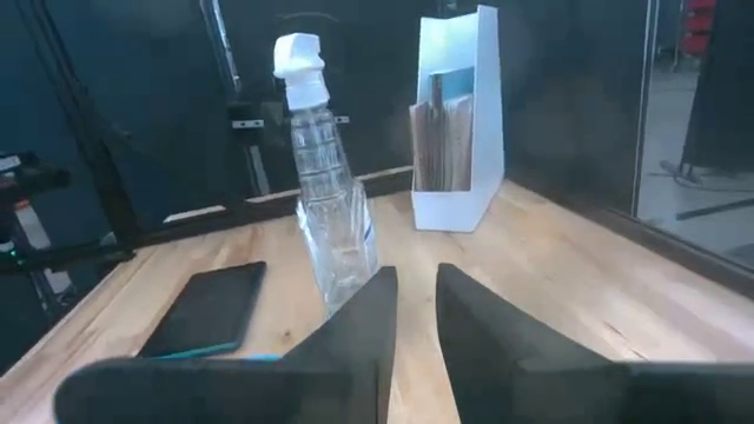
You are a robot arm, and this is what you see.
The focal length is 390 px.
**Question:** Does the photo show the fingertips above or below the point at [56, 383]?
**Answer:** Above.

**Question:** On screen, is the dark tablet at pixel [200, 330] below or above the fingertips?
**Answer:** Below.

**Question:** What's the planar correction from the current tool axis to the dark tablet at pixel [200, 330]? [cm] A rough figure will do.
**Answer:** 21 centimetres left, then 21 centimetres down.

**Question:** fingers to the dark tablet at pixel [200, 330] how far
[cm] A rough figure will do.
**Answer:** About 39 centimetres.

